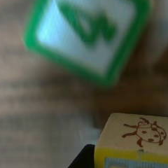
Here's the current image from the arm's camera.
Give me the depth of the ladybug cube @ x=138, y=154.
7.3 cm
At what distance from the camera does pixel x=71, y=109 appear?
11.0 cm
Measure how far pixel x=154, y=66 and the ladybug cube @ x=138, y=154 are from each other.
3.9 cm
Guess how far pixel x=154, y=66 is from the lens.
9.3 cm
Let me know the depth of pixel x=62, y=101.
11.0 cm
